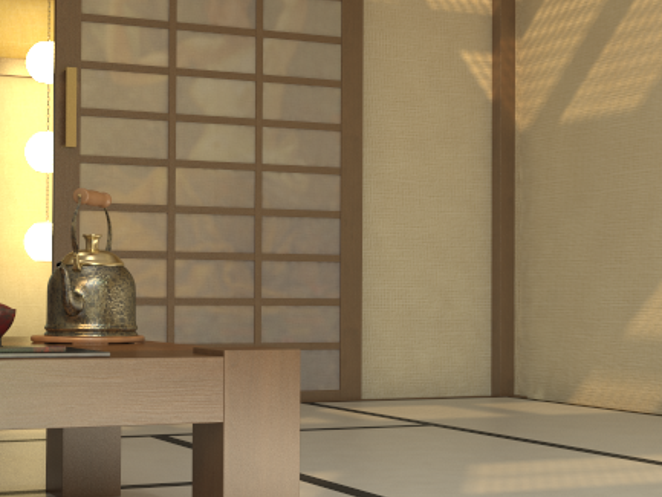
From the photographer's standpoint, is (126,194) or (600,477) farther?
(126,194)

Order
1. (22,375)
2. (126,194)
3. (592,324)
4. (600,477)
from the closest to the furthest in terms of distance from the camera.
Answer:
(22,375) < (600,477) < (126,194) < (592,324)

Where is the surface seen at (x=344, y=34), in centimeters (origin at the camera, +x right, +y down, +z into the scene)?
(5, -89, 565)

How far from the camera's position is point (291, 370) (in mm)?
2111

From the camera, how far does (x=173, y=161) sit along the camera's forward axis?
5.28m

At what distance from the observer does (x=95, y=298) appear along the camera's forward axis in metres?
2.52

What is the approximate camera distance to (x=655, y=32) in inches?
210

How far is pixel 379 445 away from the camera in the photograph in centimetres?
394

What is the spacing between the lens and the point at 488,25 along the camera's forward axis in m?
6.11

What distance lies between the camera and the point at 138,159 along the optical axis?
5217 millimetres

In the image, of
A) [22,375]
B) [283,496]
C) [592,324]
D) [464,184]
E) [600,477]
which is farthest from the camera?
[464,184]

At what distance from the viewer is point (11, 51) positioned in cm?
1107

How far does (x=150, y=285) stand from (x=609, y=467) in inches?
89.1

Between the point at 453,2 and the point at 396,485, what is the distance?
3.35m

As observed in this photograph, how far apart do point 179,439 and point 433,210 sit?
88.5 inches

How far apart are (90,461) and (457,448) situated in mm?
1354

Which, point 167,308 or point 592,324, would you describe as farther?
point 592,324

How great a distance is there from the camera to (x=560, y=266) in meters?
5.81

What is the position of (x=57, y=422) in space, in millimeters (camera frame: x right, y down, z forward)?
(-396, 252, 1936)

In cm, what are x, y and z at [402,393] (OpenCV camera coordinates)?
(31, 62, 585)

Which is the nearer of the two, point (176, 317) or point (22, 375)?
point (22, 375)

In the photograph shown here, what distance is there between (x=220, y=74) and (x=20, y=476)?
255cm

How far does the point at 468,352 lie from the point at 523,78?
1.23 meters
